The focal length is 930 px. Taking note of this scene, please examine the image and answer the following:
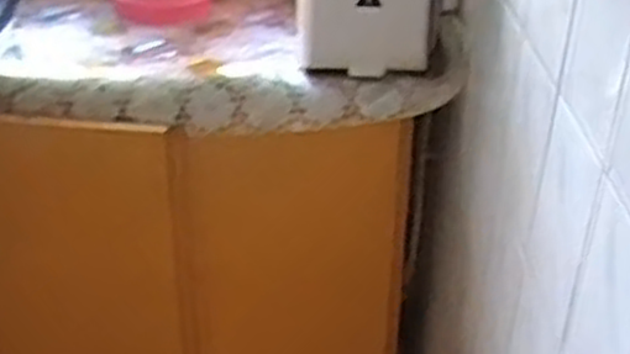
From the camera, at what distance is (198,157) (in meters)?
1.330

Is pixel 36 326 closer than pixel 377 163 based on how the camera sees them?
No

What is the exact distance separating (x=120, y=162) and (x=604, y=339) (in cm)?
80.8

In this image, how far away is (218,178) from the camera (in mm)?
1354

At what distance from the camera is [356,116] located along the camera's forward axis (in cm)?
129.1

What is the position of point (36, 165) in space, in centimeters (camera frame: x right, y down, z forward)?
(-38.6, -1.4, 135.8)

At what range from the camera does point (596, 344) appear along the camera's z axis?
2.473 ft

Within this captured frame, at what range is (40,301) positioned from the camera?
4.835 ft

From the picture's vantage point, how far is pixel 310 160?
1337 millimetres

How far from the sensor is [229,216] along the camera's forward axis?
1399 mm

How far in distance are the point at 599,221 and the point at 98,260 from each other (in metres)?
0.891

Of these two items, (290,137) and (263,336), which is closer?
(290,137)

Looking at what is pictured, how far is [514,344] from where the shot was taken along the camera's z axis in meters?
0.988

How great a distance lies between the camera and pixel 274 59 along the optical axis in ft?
4.589

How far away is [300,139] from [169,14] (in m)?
0.372

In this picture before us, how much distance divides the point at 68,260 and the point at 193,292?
18.9 centimetres

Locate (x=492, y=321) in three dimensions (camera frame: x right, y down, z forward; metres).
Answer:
(0.210, 0.172, 1.086)

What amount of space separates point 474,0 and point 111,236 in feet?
2.073

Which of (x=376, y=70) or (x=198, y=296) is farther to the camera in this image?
(x=198, y=296)

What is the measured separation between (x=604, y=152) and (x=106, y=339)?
98.2 cm

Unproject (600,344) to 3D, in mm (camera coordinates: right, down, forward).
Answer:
(235, 138, 740)
